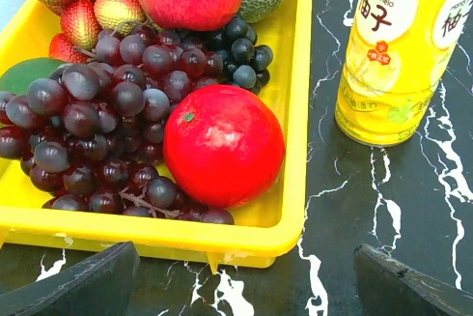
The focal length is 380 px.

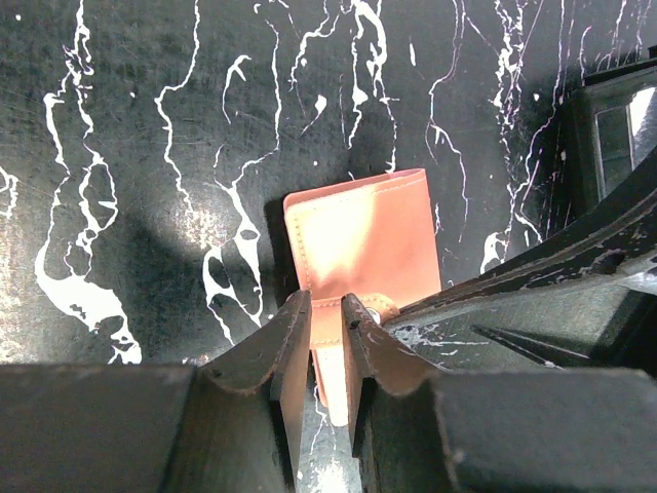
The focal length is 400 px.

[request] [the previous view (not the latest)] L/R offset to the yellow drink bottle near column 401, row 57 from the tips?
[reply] right 4 inches
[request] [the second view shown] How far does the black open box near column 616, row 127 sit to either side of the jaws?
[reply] right 6 inches
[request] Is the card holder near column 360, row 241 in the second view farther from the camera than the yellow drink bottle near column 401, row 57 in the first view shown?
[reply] no
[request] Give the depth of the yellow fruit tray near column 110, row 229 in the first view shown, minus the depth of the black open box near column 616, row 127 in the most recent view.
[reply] -1 inch
